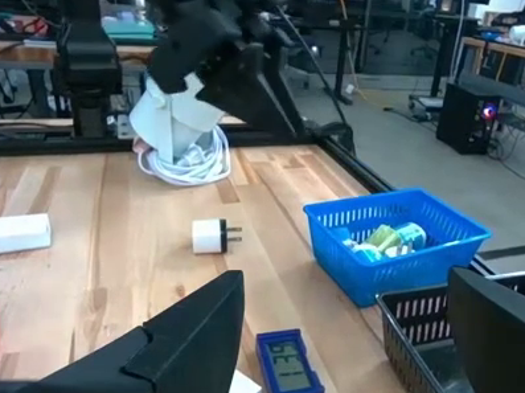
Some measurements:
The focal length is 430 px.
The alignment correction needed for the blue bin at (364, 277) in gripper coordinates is 3 cm to the right and 12 cm down.
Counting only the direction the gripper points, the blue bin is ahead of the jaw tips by 23 cm.
